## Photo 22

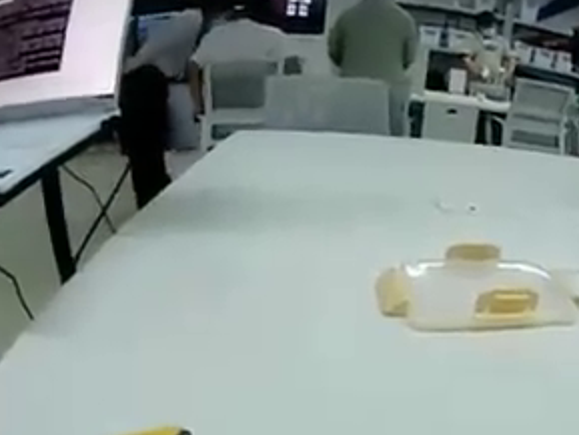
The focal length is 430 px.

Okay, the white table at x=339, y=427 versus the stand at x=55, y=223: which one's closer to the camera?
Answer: When the white table at x=339, y=427 and the stand at x=55, y=223 are compared by distance to the camera, the closer is the white table.
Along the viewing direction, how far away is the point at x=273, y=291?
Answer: The distance from the camera to the point at x=273, y=291 is 15.9 inches.
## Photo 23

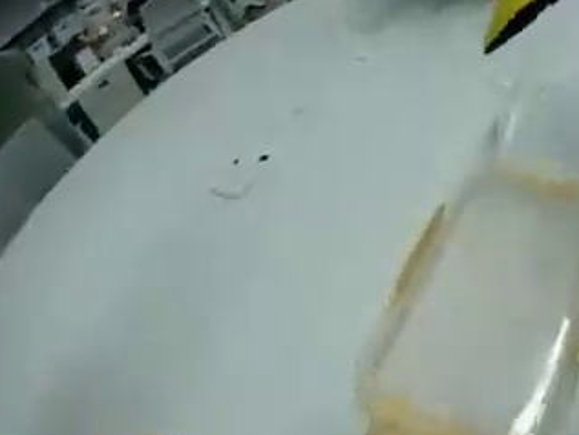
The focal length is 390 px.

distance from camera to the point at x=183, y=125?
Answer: The distance from the camera to the point at x=183, y=125 is 23.1 inches.
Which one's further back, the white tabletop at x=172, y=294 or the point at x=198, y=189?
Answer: In this photo, of the white tabletop at x=172, y=294 and the point at x=198, y=189, the more distant one is the point at x=198, y=189.
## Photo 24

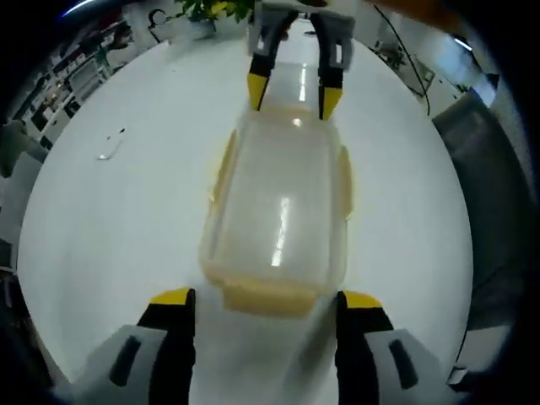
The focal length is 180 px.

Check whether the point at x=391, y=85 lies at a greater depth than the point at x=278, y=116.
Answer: Yes.
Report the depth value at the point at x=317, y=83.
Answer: The point at x=317, y=83 has a depth from the camera of 9.2 inches.
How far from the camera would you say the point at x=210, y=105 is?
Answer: Along the camera's viewing axis, the point at x=210, y=105 is 8.0 inches out.
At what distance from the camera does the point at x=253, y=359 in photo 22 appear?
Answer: Seen from the camera, the point at x=253, y=359 in photo 22 lies at a depth of 12.2 inches.
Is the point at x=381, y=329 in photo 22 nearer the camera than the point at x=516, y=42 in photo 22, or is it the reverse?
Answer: Of the point at x=381, y=329 in photo 22 and the point at x=516, y=42 in photo 22, nearest the camera position is the point at x=381, y=329 in photo 22.
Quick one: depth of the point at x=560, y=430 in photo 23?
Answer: From the lens, the point at x=560, y=430 in photo 23 is about 5.0 inches away.
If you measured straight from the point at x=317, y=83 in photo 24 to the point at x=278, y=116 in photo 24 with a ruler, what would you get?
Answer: The vector from the point at x=317, y=83 in photo 24 to the point at x=278, y=116 in photo 24 has a length of 5.1 inches.
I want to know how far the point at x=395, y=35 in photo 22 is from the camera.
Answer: The point at x=395, y=35 in photo 22 is at a depth of 96.7 inches.
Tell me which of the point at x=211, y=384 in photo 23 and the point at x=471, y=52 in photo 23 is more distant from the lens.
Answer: Comparing how far the point at x=211, y=384 in photo 23 and the point at x=471, y=52 in photo 23 are from the camera, the farther is the point at x=471, y=52 in photo 23.
